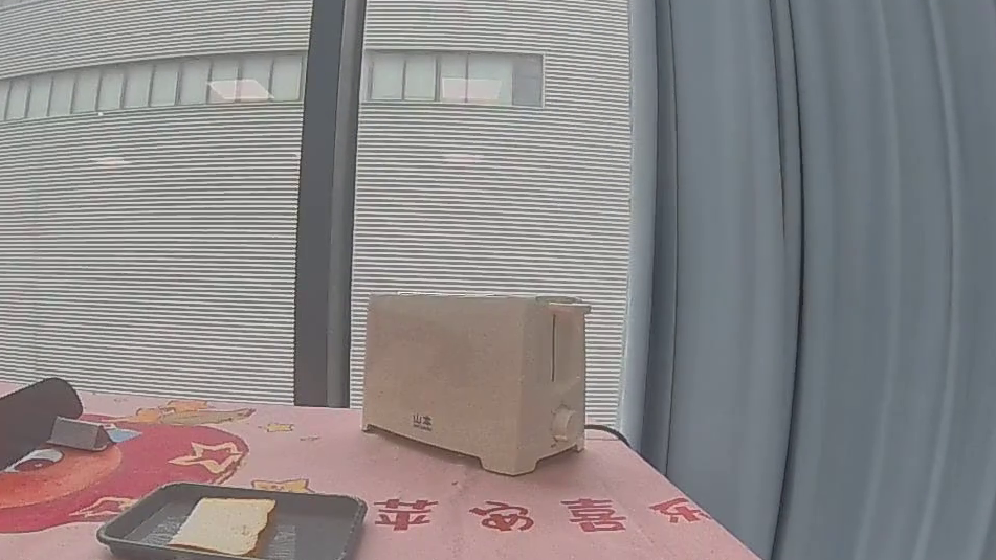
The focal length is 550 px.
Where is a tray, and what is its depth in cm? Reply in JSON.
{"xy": [308, 543], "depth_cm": 32.5}
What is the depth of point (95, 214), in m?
1.11
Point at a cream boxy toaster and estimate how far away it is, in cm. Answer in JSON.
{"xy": [483, 376], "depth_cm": 50.0}
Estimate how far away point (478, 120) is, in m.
1.05
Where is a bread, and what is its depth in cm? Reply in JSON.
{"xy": [231, 527], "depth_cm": 31.9}
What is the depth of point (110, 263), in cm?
112.0
